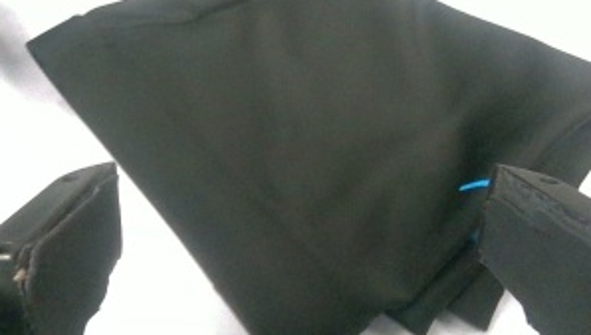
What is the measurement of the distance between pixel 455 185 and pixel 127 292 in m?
0.133

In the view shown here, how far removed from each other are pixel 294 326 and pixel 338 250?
1.24 inches

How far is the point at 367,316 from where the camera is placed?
14.8cm

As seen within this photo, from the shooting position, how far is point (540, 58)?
8.19 inches

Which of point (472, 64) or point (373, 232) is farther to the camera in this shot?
point (472, 64)

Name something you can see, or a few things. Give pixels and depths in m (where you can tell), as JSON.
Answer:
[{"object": "cloth", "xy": [332, 123], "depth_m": 0.190}, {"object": "small blue thread", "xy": [476, 185]}]

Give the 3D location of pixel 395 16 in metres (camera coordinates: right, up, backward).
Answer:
(0.050, 0.077, -0.224)

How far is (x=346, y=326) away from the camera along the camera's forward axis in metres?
0.147

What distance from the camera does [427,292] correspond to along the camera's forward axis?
0.477ft

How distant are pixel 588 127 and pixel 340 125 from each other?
3.97 inches

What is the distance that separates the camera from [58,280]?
0.207 ft

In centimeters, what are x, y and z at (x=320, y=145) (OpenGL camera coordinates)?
(1.0, 0.9, -18.3)

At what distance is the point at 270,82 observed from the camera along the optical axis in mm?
202

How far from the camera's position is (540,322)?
81mm

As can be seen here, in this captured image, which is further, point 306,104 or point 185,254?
point 306,104

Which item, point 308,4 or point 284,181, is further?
point 308,4

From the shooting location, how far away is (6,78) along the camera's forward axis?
8.55 inches

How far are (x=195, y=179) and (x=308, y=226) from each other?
0.049 metres
